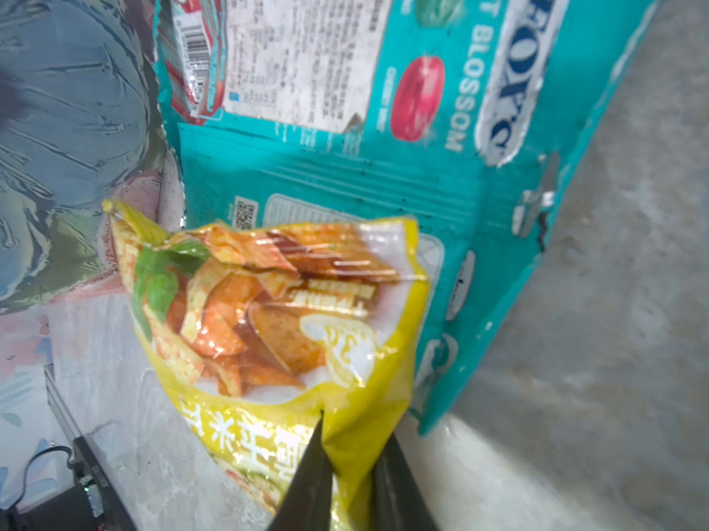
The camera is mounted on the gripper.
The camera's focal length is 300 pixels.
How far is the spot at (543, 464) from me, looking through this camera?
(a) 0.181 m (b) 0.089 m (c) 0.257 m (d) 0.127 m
b
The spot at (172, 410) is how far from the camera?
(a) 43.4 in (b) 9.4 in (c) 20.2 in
b
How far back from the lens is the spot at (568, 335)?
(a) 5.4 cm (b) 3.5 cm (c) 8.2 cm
c
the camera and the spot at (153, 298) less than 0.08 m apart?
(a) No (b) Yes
a
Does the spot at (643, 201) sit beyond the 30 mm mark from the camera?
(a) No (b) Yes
b
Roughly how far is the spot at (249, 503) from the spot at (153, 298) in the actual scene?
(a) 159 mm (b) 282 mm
a
